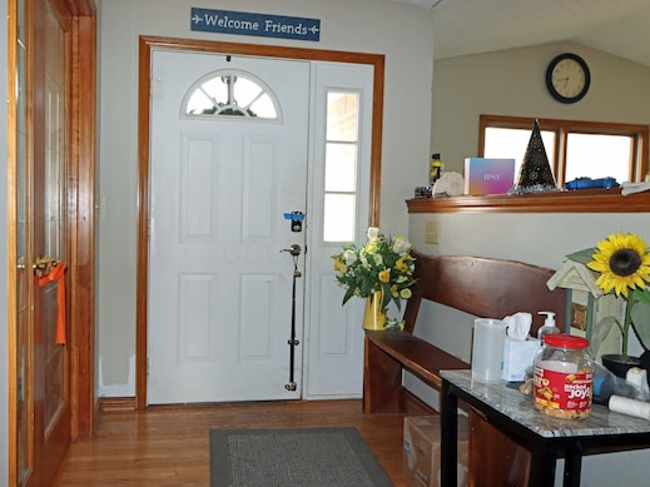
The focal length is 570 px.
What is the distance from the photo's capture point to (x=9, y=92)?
139 centimetres

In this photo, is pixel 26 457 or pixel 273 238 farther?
pixel 273 238

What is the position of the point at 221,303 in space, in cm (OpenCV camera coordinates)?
(-61, 35, 335)

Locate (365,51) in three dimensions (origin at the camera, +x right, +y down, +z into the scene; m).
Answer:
(0.24, -1.15, 3.47)

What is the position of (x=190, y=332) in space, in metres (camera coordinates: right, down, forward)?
(-0.79, 0.52, 3.32)

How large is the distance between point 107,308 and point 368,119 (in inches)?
74.6

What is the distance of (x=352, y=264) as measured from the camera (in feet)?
10.6

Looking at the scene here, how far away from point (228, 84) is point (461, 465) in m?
2.35

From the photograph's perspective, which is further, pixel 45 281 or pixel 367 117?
pixel 367 117

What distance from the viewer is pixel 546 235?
225 cm

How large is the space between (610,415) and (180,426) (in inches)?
87.1

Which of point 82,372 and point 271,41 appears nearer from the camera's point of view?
point 82,372

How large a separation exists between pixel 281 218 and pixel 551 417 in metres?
2.20

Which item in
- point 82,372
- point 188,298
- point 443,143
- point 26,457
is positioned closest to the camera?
point 26,457

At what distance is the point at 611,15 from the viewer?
4.85 meters

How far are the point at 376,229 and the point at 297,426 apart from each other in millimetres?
1177

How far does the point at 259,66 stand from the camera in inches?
131

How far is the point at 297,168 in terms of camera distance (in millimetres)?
3412

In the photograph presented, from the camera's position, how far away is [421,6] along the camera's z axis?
3.54 meters

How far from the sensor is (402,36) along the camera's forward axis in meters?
3.53

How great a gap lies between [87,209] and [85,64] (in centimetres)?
71

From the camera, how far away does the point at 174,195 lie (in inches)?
128

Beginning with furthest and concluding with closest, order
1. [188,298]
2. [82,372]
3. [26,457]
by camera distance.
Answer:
[188,298] > [82,372] > [26,457]
